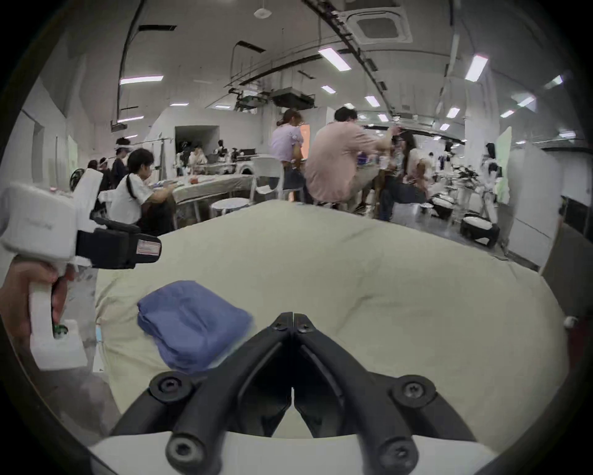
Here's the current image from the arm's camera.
The camera is separated from the spot at (261, 125) by 6.62 metres.
For the spot at (412, 352) versus the spot at (270, 90), closer to the camera is the spot at (412, 352).
The distance between the camera and the spot at (190, 264) comes out to 0.48 metres.
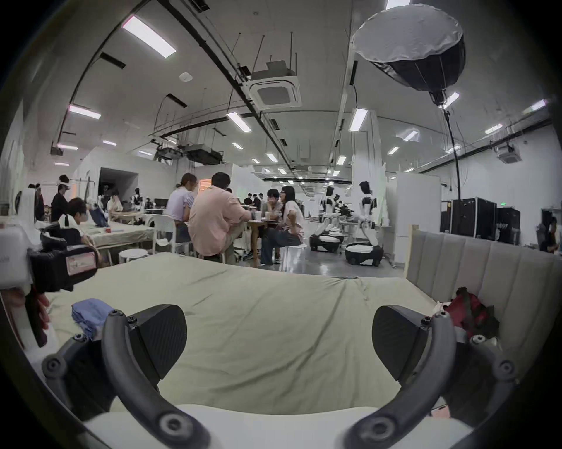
The camera is separated from the spot at (198, 198) by 1.57 metres.
For the spot at (354, 134) versus the spot at (172, 180), closer to the camera is the spot at (354, 134).
The distance between the camera and the spot at (220, 104) comes out to 4.90 metres.
